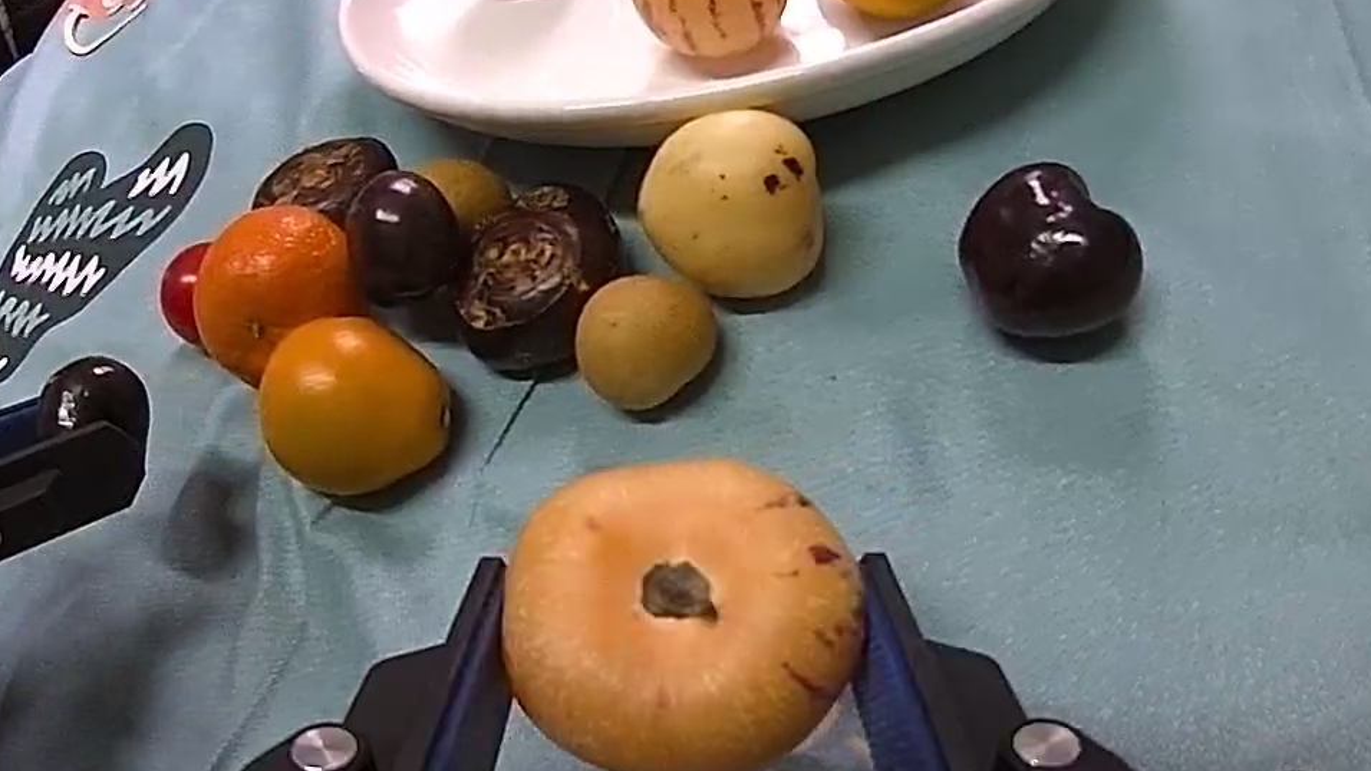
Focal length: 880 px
If the dark purple fruit at column 1055, row 264 were moved to the other side of the tangerine at column 273, row 270, which way would it travel in the picture, right or left?
=> left
After spinning the image a half circle, would the dark purple fruit at column 1055, row 264 lie left or right of centre?
=> left
If a robot wrongly reported which side of the tangerine at column 273, row 270 the bigger pale yellow fruit at column 728, row 198 is on, what did it report, right or left?
=> left
